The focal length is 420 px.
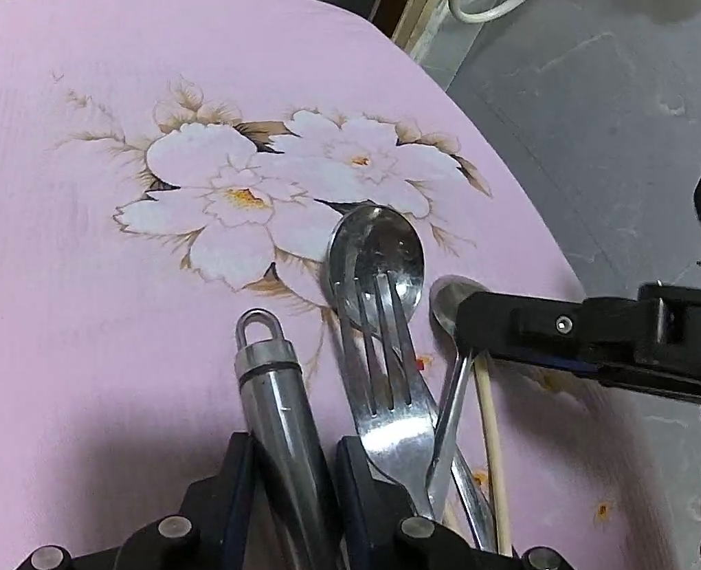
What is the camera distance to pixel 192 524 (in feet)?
0.23

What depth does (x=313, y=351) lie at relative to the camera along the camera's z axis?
13.8cm

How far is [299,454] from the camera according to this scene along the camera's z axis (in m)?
0.10

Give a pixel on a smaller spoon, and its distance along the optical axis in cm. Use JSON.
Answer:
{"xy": [446, 303], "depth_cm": 16.6}

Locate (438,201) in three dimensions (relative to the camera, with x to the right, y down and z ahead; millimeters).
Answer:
(45, -43, 209)

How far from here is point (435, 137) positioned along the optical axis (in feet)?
0.81

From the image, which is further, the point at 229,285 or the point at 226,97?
the point at 226,97

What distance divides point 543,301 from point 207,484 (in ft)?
0.37

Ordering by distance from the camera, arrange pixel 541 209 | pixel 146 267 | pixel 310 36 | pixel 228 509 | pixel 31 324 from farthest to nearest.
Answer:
pixel 541 209 → pixel 310 36 → pixel 146 267 → pixel 31 324 → pixel 228 509

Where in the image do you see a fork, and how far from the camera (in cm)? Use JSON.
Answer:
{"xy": [387, 359], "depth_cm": 13.9}

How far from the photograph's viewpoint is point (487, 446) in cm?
13.9

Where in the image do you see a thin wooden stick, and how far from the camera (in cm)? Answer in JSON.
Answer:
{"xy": [493, 447], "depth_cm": 13.8}

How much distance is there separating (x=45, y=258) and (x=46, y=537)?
0.315ft

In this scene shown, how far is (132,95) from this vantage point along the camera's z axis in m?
0.19

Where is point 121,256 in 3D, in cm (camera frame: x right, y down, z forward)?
(-8.1, -1.2, 13.5)

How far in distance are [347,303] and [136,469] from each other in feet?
0.28

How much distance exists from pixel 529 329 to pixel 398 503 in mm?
72

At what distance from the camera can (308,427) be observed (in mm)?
108

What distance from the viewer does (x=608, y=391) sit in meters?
0.18

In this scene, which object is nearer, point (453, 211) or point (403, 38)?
point (453, 211)

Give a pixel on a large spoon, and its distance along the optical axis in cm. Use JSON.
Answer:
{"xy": [372, 255], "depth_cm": 14.3}

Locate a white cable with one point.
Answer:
(493, 14)
